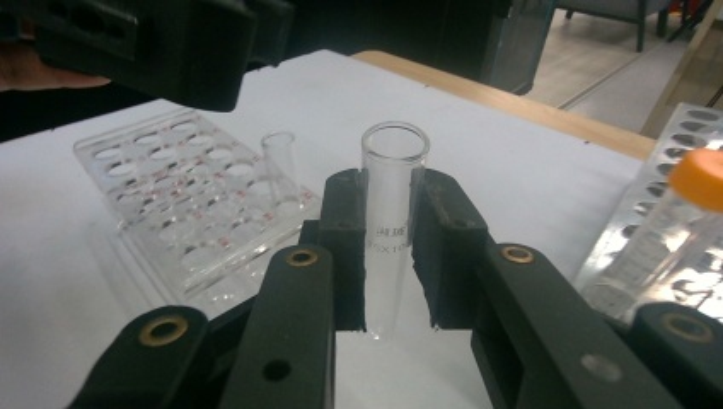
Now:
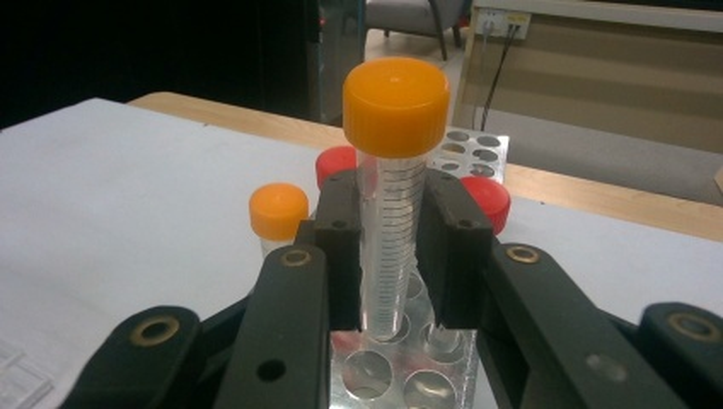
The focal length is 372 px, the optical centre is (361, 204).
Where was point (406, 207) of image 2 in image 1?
moved
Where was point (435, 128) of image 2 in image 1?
moved
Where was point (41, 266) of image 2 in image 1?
[309, 187]
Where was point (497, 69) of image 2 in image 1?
out of view
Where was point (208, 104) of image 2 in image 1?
[419, 67]
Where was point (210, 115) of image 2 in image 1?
[423, 77]
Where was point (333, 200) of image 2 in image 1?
on the gripper
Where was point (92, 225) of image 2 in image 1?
[343, 161]
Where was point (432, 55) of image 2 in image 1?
[622, 44]
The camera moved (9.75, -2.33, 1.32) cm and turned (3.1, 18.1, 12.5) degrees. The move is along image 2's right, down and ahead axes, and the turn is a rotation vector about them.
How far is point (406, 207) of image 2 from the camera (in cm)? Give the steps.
Same point in image 1: it moved, so can't triangulate
Depth ~ 8.0 cm
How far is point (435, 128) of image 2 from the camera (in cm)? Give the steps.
Same point in image 1: it moved, so can't triangulate
Depth ~ 6.5 cm
